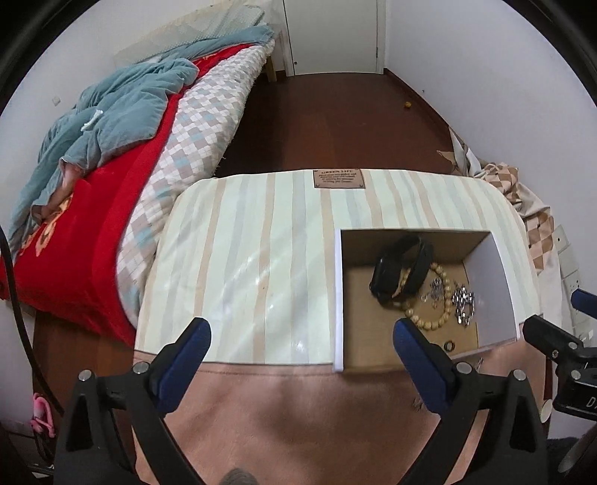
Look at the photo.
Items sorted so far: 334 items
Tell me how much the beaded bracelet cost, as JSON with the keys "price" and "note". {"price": null, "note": "The price of the bracelet can't be told from the photo."}
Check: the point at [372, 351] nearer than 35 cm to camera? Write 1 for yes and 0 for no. 1
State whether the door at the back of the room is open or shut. It looks shut.
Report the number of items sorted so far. 334 items
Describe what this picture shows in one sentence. A robot or hand-held gripper with dark blue pads is over a table with a striped cover and a box of jewellery and other small items, in a bedroom with a bed along the left wall.
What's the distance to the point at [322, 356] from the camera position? About 21.5 cm
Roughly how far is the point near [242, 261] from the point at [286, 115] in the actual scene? About 132.2 cm
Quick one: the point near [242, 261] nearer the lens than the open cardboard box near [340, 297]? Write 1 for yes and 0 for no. 0
